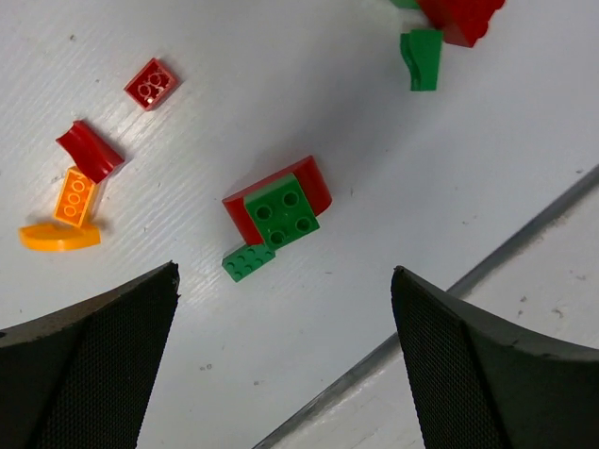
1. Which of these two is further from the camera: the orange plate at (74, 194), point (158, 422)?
point (158, 422)
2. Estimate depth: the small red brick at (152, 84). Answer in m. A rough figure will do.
0.20 meters
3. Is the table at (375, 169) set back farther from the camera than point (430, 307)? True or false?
true
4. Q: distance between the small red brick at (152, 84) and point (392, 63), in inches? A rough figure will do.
5 inches
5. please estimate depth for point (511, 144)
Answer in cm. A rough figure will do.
25 centimeters
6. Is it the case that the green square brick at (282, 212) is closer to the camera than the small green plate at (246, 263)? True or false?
true
